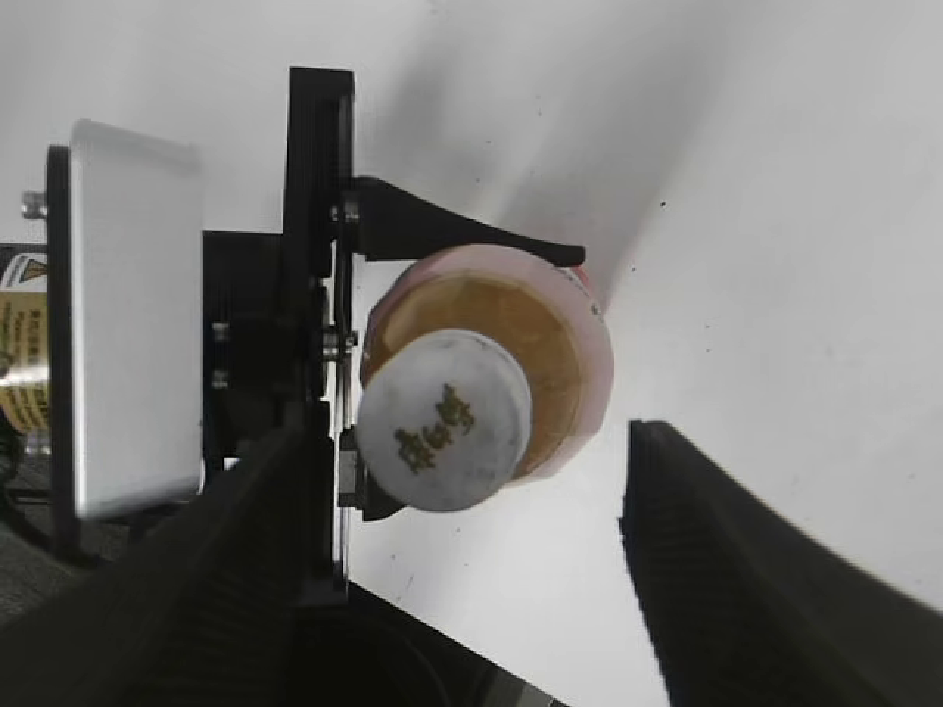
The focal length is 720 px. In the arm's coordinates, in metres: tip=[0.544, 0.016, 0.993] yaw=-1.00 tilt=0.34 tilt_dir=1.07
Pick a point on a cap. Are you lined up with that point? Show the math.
Cap: pixel (442, 420)
Going straight down, the gripper lands at: (468, 478)
Offset right in the image ≈ 0.000 m
Offset up in the image ≈ 0.014 m
Image right, in the arm's axes = (cos(yaw), sin(yaw)) = (cos(-1.00), sin(-1.00)) = (0.540, -0.841)
Image up, in the arm's axes = (-sin(yaw), cos(yaw)) = (0.841, 0.540)
Move = offset right * image right + offset up * image up = 0.000 * (0.540, -0.841) + 0.014 * (0.841, 0.540) = (0.012, 0.008) m
Goal = tip + move = (0.544, 0.016) + (0.012, 0.008) = (0.556, 0.024) m
Length of the move = sqrt(0.012^2 + 0.008^2) = 0.014 m
Lined up (within 0.02 m)? 0.014 < 0.02, so yes
